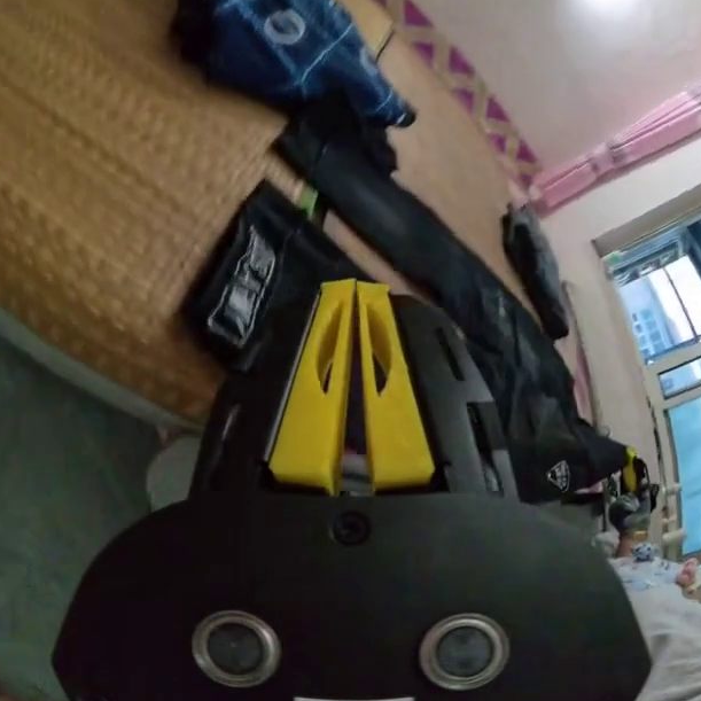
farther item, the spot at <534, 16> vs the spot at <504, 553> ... The spot at <534, 16>
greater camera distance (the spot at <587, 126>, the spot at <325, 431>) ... The spot at <587, 126>
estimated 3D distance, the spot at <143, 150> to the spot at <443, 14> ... 2.008 m
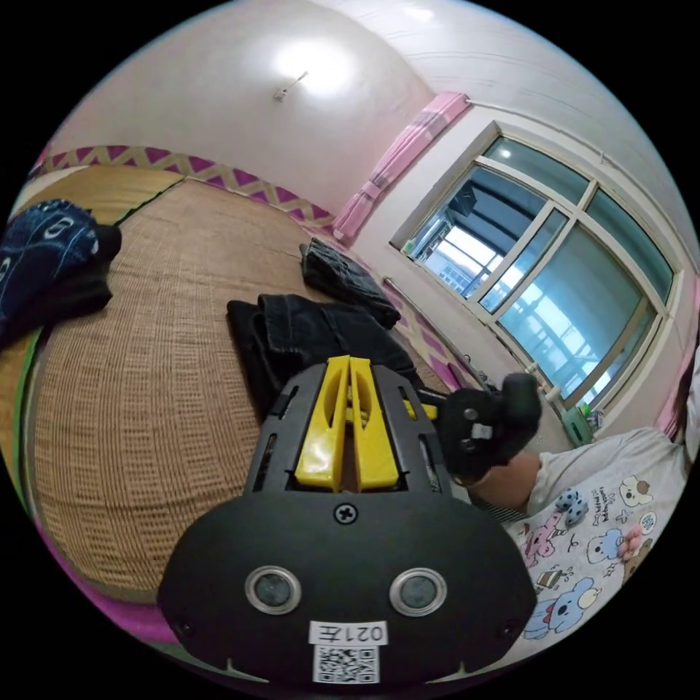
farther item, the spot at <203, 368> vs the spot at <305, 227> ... The spot at <305, 227>
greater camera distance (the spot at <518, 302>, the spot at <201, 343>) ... The spot at <518, 302>
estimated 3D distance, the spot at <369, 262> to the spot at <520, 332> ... 1.317 m
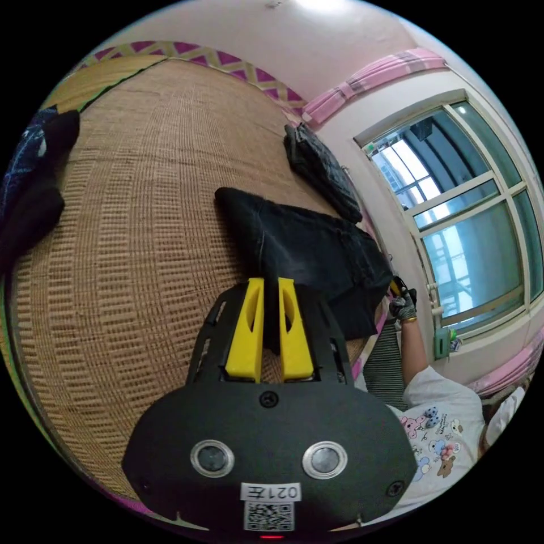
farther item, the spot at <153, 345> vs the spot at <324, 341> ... The spot at <153, 345>
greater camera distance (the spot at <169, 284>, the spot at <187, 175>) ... The spot at <187, 175>
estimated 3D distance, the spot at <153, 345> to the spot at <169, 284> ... 0.061 m
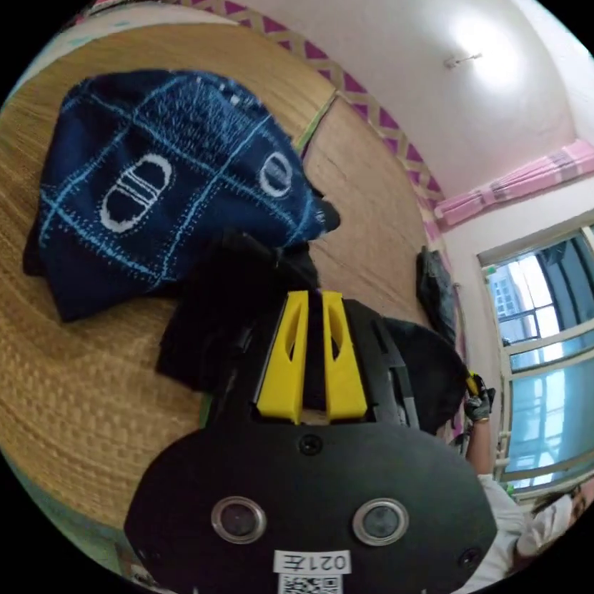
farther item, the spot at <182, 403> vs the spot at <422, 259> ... The spot at <422, 259>
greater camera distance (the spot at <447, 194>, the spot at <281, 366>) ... The spot at <447, 194>
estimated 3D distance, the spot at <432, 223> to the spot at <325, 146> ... 1.389 m
